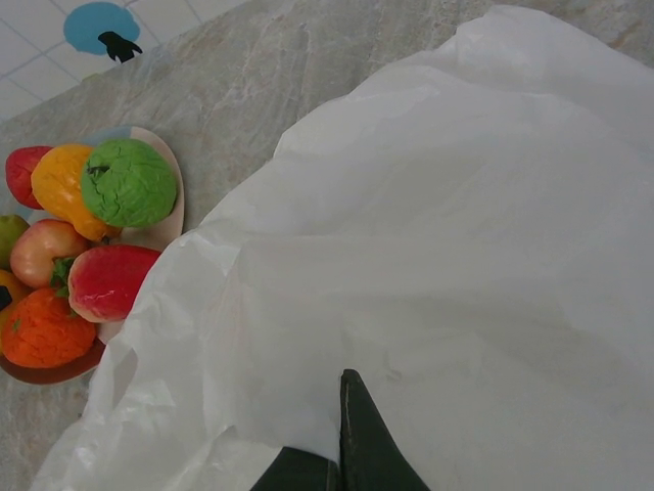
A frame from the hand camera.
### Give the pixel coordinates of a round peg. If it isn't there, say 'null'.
null

### Point to a plastic bag. If it isn't there, say 'null'.
(460, 235)

